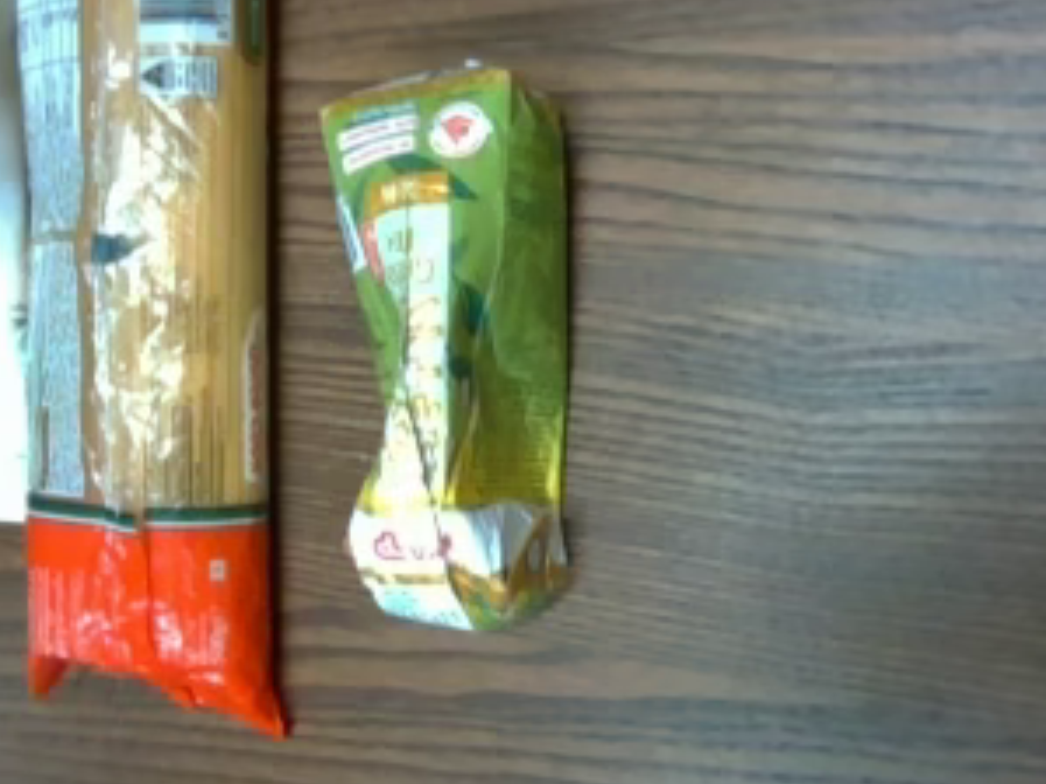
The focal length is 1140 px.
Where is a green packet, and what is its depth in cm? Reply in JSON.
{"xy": [446, 141], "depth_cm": 27.3}
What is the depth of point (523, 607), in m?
0.30
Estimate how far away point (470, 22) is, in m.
0.31
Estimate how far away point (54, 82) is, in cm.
32.2
